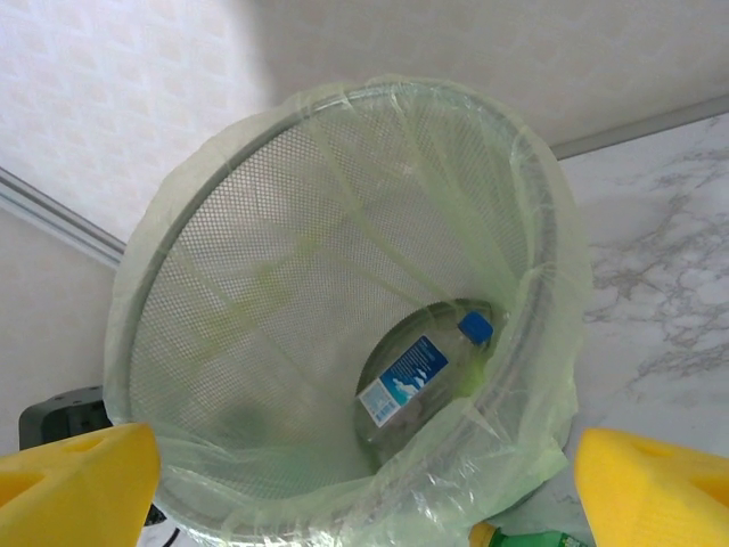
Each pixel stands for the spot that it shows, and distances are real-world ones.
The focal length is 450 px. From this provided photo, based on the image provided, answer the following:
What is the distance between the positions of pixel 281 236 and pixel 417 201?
0.114 metres

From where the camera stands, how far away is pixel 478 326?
43.8 cm

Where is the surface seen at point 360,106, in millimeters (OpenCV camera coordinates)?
(-2, -112, 293)

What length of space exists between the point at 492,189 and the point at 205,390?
23.3cm

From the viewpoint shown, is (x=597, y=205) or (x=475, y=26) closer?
(x=475, y=26)

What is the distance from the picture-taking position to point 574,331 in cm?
16.4

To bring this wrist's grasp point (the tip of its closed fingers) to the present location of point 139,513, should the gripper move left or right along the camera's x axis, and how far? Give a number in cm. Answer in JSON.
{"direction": "left", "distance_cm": 4.5}

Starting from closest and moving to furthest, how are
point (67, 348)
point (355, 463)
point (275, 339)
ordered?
1. point (275, 339)
2. point (355, 463)
3. point (67, 348)

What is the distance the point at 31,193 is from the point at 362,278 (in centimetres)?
59.6

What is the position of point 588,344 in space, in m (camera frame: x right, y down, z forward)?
(0.209, 0.063, 0.417)

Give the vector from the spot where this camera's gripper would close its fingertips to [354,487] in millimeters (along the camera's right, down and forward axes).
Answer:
(-4, 45, 80)

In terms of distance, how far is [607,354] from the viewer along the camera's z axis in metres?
0.405

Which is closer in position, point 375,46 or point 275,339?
point 275,339

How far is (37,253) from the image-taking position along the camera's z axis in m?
0.719

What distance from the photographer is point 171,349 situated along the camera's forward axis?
302mm

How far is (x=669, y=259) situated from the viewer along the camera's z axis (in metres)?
0.418

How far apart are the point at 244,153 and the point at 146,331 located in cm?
14.0

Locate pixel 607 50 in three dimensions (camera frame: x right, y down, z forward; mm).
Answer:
(246, -229, 449)

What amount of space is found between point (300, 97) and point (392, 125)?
0.225ft

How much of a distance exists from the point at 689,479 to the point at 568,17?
473 millimetres

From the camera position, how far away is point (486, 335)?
0.438 metres

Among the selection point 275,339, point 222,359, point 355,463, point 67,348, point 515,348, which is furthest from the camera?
point 67,348

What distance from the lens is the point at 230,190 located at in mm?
330

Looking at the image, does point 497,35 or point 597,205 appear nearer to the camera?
point 497,35

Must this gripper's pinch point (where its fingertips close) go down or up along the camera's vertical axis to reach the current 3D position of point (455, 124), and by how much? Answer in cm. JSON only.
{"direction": "up", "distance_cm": 12.3}

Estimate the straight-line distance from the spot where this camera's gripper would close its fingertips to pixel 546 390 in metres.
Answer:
0.088

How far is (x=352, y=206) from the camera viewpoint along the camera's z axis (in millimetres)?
369
